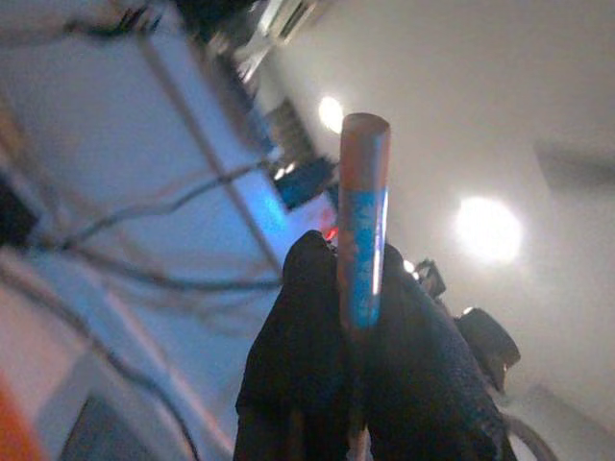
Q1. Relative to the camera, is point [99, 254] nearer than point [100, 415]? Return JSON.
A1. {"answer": false}

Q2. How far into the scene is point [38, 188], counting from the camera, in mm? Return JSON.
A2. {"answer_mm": 354}

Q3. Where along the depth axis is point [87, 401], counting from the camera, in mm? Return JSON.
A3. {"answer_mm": 317}

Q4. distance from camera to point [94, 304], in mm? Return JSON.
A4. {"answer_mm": 387}

